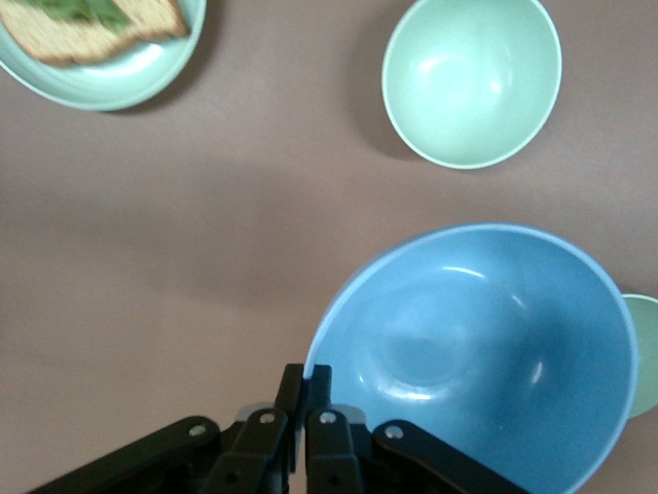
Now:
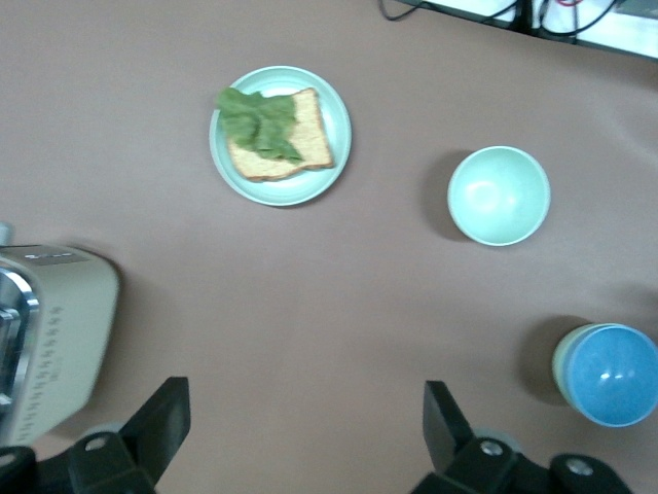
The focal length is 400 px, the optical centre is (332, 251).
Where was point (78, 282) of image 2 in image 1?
out of view
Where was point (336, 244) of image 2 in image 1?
[212, 171]
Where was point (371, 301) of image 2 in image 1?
[274, 257]
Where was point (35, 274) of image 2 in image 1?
out of view
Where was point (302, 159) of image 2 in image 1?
[127, 19]
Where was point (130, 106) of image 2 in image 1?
out of view
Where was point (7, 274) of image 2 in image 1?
out of view
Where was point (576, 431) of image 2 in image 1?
hidden
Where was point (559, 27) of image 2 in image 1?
out of view
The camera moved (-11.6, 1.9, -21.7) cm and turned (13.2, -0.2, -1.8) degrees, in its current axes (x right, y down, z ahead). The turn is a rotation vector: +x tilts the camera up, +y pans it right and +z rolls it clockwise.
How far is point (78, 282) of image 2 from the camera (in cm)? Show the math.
Same point in image 1: out of view, so can't triangulate
Depth by eye ≈ 50.5 cm
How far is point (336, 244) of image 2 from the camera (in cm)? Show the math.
Same point in image 1: (212, 171)
Lens distortion: small
With the camera's turn undone = (212, 171) rotated by (-13.2, 0.2, 1.8) degrees = (217, 261)
Shift in x = 217 - 336 = -119 px
Pixels from centre = 217 - 332 = -115 px
Depth = (focal length * move right - pixels from centre * move ahead) / shift = (400 * (-11.6) - (-115) * (-21.7)) / (-119) = (-4640 - 2495.5) / (-119) = -7135.5 / (-119) = 60.0 cm
